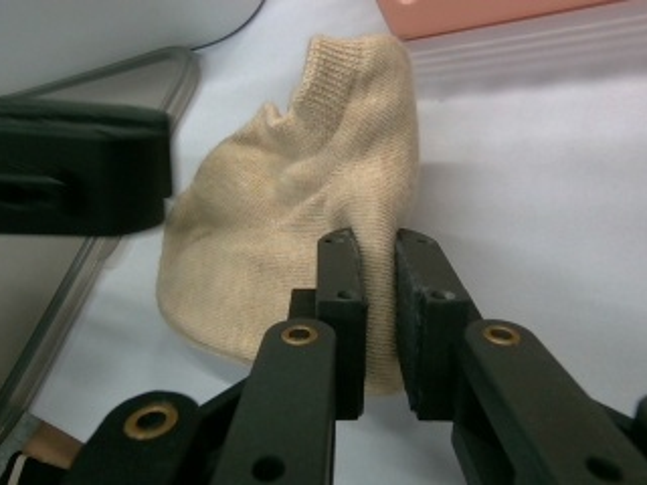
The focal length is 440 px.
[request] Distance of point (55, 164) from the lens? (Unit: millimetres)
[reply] 87
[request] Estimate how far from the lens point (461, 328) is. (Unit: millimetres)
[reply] 72
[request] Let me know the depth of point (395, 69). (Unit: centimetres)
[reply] 9.3
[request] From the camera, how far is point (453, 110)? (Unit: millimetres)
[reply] 147
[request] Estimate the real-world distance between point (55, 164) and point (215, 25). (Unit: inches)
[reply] 7.5
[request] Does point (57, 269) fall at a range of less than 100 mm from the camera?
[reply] no
